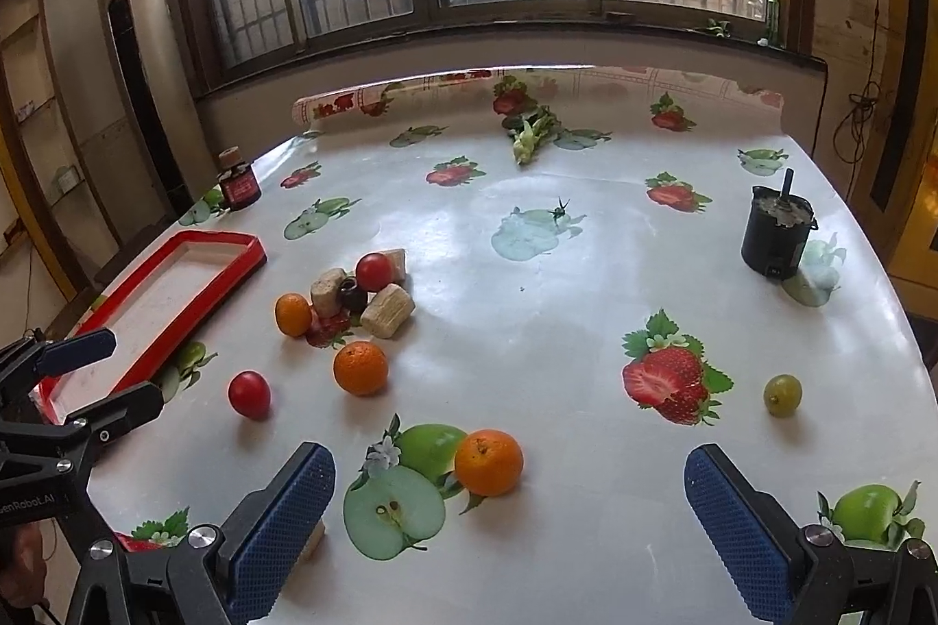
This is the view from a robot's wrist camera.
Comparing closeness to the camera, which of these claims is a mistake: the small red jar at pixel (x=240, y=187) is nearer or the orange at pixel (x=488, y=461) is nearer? the small red jar is nearer
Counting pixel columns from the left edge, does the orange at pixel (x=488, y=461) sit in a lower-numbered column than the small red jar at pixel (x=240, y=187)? no
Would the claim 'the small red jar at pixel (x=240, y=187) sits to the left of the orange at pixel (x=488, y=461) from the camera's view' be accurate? yes
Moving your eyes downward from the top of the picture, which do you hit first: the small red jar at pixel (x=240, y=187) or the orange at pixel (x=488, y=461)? the small red jar
